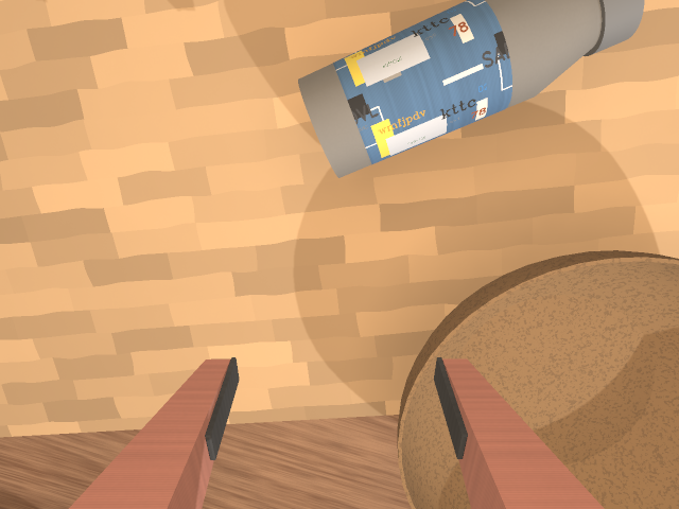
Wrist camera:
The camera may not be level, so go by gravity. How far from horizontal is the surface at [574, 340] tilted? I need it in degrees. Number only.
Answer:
0
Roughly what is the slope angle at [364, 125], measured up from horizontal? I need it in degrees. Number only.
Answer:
18
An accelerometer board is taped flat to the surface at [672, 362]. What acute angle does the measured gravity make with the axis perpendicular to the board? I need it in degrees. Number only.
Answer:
33
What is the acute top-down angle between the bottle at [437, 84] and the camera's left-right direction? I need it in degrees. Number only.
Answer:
22
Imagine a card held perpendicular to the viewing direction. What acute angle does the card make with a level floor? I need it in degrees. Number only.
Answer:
16
